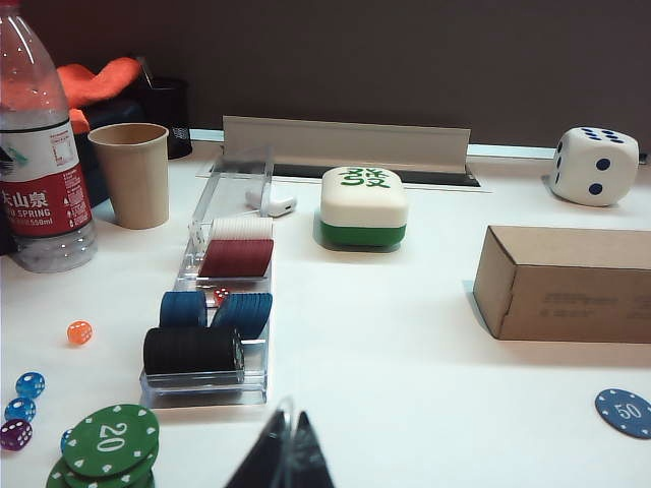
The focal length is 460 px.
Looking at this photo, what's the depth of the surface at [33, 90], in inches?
Roughly 13.4 in.
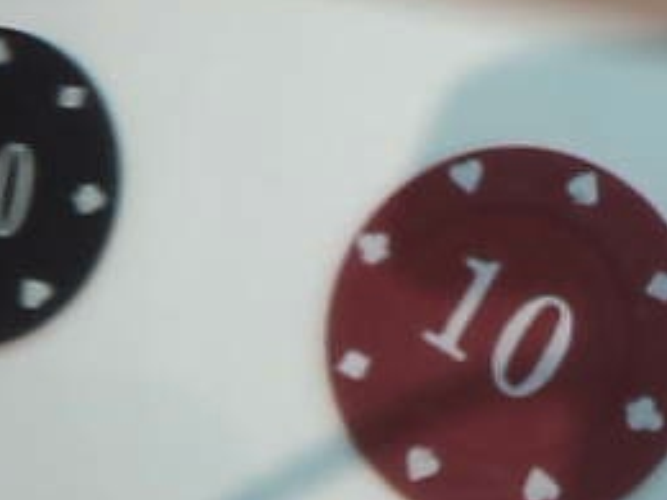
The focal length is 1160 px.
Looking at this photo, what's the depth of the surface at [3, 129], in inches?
Roughly 5.5 in.
